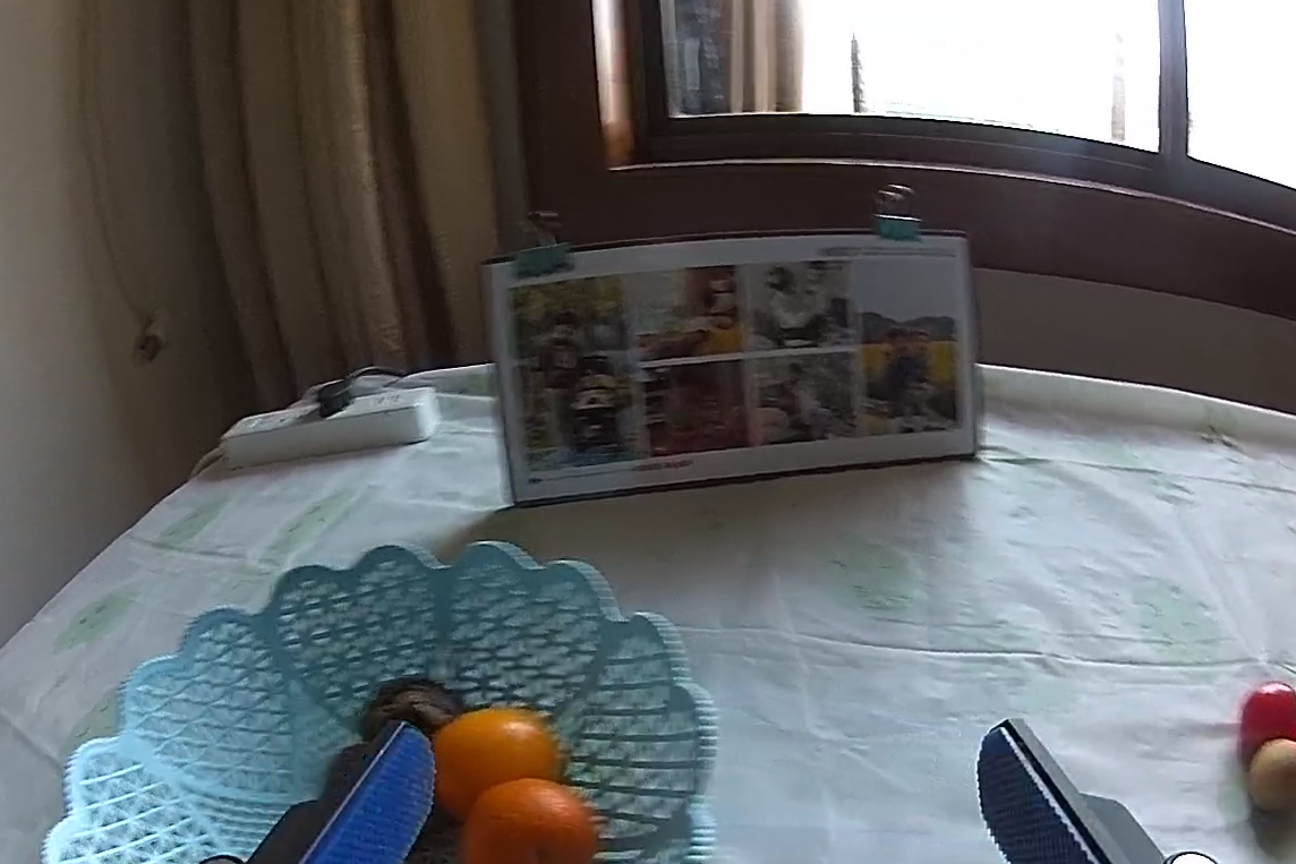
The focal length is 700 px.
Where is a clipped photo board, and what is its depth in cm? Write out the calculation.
Position in the image: (742, 367)
Edge pixels: (721, 239), (747, 477)
Apparent span = sqrt((747 - 721)^2 + (477 - 239)^2) = 239 px
True span: about 14.1 cm
Distance = focal length * true span / apparent span = 700 * 14.1 / 239 = 41.3 cm
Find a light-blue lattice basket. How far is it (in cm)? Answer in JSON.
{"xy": [142, 792], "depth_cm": 17.5}
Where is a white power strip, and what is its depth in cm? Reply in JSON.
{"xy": [334, 424], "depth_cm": 48.0}
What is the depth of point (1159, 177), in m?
0.68
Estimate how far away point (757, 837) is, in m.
0.21
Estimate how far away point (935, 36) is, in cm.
74.7
